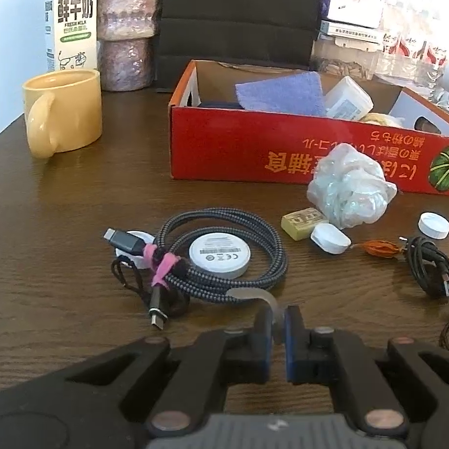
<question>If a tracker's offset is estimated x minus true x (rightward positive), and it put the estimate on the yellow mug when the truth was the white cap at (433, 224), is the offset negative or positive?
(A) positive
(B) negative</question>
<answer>B</answer>
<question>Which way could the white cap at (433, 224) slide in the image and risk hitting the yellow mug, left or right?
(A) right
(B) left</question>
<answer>B</answer>
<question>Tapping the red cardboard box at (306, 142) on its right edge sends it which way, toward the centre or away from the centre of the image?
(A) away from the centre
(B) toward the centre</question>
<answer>B</answer>
